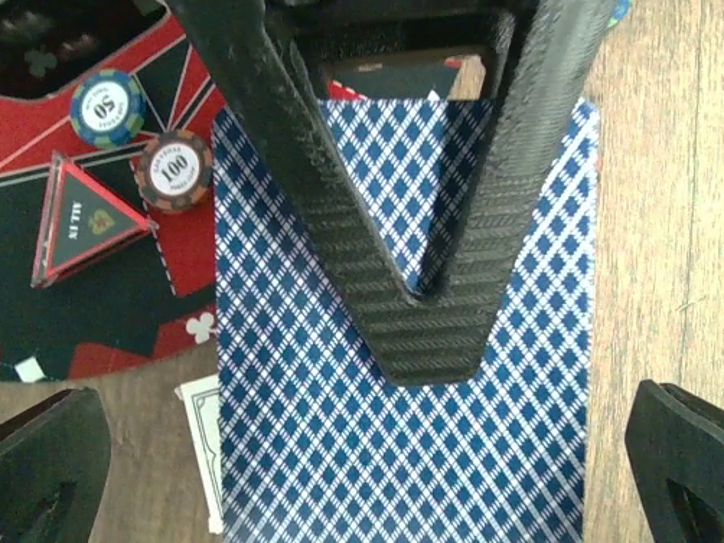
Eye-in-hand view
In the picture from the camera on the wrist, what's the up/down difference between the teal chip near x=107, y=107 and the gripper's direction line?
0.2 cm up

How far forward is the brown-red chip near x=175, y=170, measured from the fingertips along where the gripper points?
18.6 cm

How far to go forward till I'm level with the white printed card?
11.0 cm

Measure the sideways offset of the teal chip near x=107, y=107 from the jaws.
13.2 cm to the left

Please tell me the depth of the red triangular marker as seen from the camera.
28.3 cm

What planar move lines the claw up with the white printed card, no forward motion?
7.2 cm to the left and 11.8 cm down

Tell me the along-axis distance from the gripper's tips to the teal chip near x=107, y=107.
21.1 cm

